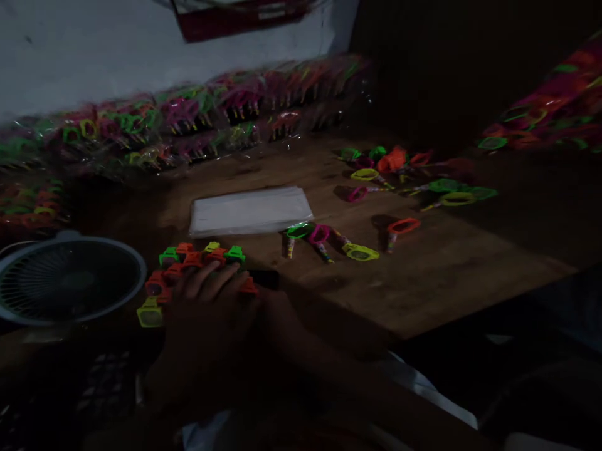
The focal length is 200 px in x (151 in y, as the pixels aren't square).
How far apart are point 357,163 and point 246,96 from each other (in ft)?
1.230

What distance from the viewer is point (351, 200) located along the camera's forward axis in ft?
1.614

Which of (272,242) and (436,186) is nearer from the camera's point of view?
(272,242)

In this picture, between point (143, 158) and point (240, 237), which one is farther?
point (143, 158)

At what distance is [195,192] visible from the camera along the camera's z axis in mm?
494

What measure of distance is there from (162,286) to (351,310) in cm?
29.7

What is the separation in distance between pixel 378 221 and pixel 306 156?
0.341 m

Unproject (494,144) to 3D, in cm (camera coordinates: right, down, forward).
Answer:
(47.8, -27.9, 62.5)

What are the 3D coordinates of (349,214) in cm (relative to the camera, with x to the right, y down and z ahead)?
(10.1, -3.2, 46.7)

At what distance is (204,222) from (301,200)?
0.240m

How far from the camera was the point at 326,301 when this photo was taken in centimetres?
35.0

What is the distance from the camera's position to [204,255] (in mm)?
282

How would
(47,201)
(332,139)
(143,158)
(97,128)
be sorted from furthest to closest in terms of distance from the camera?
(332,139), (143,158), (97,128), (47,201)

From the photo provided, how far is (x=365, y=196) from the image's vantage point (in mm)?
505

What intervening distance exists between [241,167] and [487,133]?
65.1cm

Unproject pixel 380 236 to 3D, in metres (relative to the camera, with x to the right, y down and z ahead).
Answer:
(0.154, 0.030, 0.443)

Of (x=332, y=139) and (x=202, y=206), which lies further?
(x=332, y=139)

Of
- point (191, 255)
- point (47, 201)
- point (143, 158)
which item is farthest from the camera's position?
point (143, 158)

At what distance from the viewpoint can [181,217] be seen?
0.437 meters

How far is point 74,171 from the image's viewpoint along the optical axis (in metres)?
0.396

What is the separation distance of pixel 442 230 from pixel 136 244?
66.9cm

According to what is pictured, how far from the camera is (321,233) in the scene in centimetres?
42.8

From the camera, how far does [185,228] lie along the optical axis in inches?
16.40
